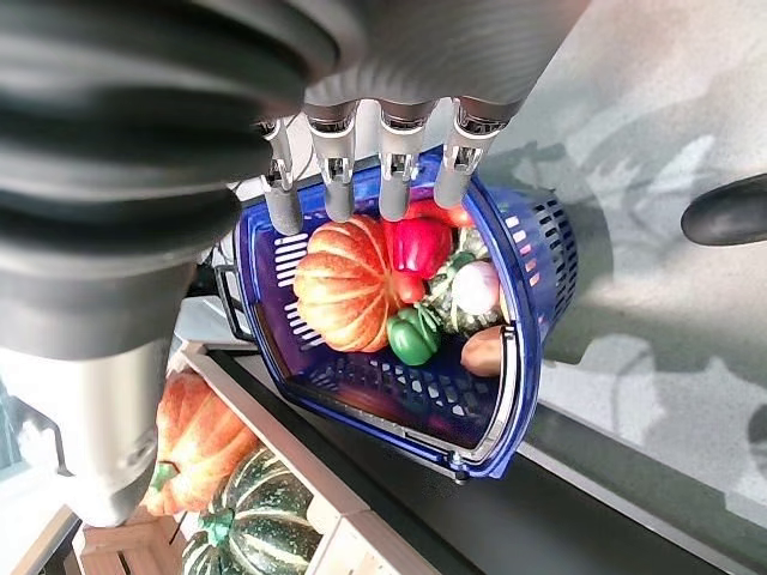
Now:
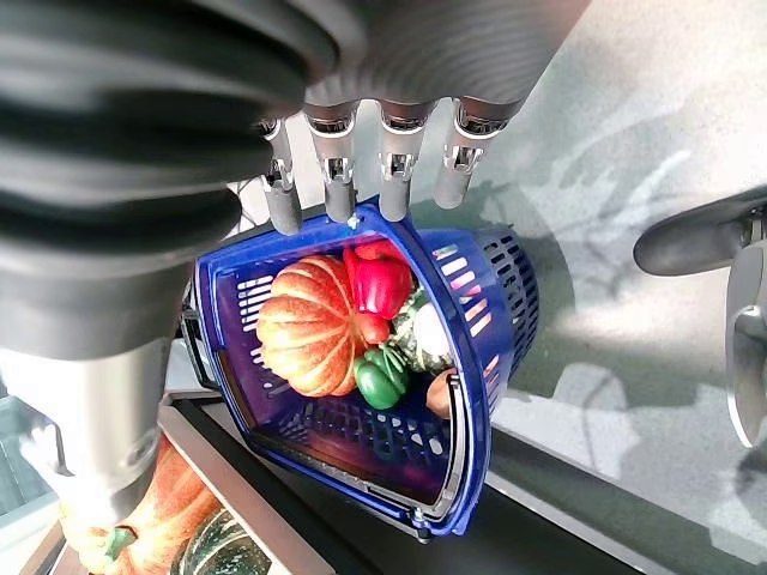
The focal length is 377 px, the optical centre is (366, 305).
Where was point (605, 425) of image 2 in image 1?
[631, 392]
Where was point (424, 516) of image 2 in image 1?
[463, 460]
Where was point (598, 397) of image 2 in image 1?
[627, 364]
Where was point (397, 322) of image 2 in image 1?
[433, 283]
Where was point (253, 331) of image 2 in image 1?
[289, 286]
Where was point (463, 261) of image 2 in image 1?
[515, 220]
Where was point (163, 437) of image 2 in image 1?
[202, 383]
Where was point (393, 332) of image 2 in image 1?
[428, 293]
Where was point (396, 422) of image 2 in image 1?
[428, 377]
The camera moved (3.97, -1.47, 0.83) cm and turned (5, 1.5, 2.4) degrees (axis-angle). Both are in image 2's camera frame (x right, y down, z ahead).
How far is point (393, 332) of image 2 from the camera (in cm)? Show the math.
Match in image 1: (428, 293)
Lens distortion: small
With the camera's turn undone = (428, 293) rotated by (-5, -1.5, -2.4) degrees = (418, 324)
Disparity in x = 418 − 393 = 25 px
Pixels from centre = 418 − 366 = 52 px
Depth = (focal length × move right − pixels from centre × move ahead) / disparity = (377 × 3.97 − 52 × 0.83) / 25 = (1496.69 − 43.16) / 25 = 1453.53 / 25 = 58.1 cm
